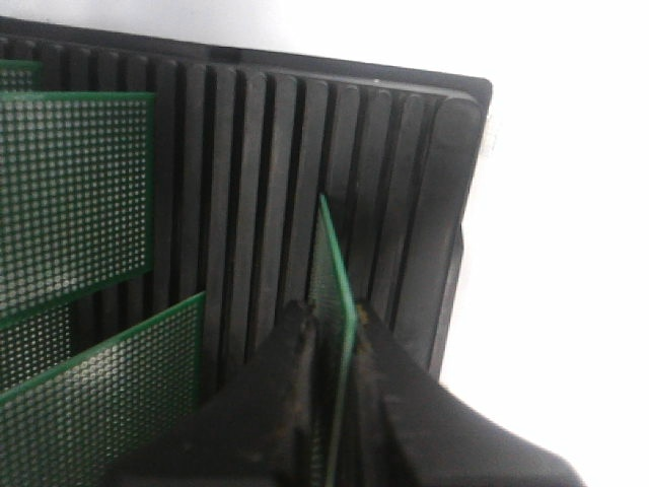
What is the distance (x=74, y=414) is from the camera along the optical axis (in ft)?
0.450

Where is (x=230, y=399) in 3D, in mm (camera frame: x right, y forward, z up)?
(-14, 77, -27)

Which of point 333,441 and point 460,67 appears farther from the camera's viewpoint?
point 460,67

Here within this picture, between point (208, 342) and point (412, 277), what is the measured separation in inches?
3.03

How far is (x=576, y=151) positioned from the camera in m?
0.176

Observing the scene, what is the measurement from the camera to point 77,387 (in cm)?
13.6

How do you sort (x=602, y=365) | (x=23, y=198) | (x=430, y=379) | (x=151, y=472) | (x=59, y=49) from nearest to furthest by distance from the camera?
(x=151, y=472), (x=430, y=379), (x=23, y=198), (x=59, y=49), (x=602, y=365)

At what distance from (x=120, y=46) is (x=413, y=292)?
0.142 m

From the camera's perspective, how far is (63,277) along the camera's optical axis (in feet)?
0.475

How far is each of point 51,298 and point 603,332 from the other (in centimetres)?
18.9

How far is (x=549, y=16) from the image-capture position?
0.169 meters

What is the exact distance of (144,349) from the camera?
15.5cm

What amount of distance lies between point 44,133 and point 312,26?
97 millimetres

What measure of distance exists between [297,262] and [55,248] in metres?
0.071

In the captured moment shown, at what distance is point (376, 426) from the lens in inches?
2.88

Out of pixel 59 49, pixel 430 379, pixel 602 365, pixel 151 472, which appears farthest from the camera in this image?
pixel 602 365

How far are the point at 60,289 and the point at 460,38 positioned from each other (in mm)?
152

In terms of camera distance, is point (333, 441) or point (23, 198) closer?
point (333, 441)

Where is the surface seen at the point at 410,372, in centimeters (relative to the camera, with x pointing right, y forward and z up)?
(1.5, 8.6, -2.6)

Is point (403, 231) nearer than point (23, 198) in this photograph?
No

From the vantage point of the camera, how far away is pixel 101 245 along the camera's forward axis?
15.4cm

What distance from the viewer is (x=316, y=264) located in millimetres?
156

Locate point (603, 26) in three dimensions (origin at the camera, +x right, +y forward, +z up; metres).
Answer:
(0.093, 0.167, 0.065)
